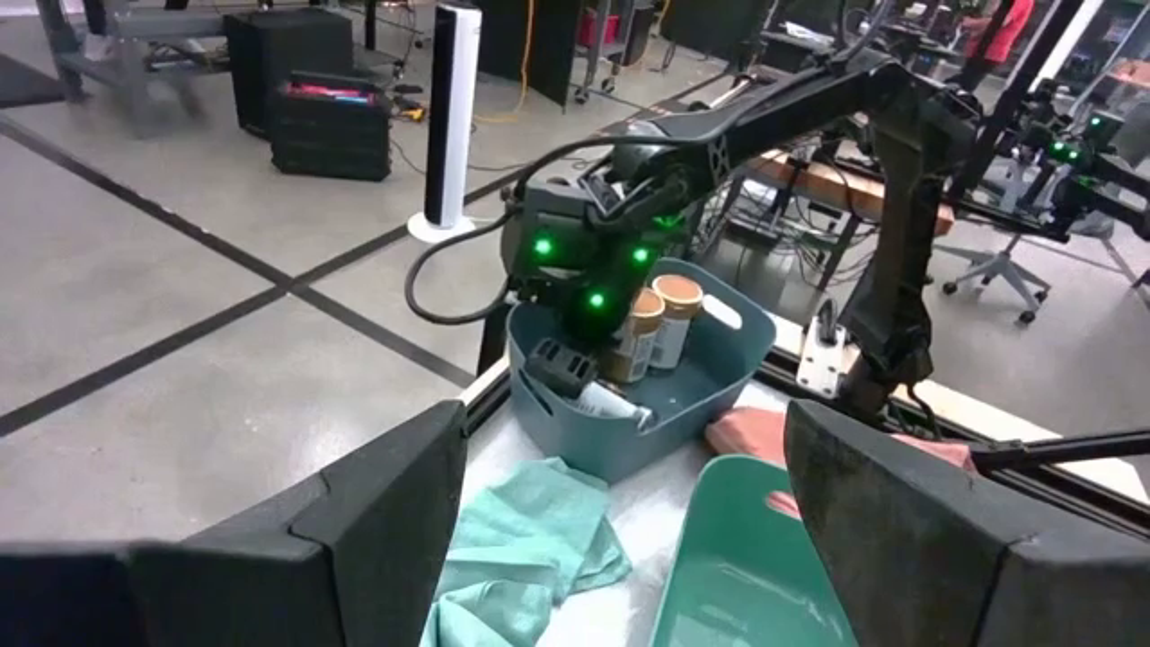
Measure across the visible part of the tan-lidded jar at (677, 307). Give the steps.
Real size ≈ 10.8 cm
Opposite edges: (676, 365), (678, 276)
Size in the image = √((678 - 676)² + (365 - 276)²) = 89 px
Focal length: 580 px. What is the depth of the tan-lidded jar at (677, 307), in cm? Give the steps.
Distance from the camera = focal length × real size / size in the image = 580 × 10.8 / 89 = 70.4 cm
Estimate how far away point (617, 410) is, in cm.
53.6
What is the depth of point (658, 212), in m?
0.450
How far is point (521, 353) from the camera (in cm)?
55.4
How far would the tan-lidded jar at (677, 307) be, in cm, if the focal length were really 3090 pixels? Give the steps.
Distance from the camera = focal length × real size / size in the image = 3090 × 10.8 / 89 = 375.0 cm
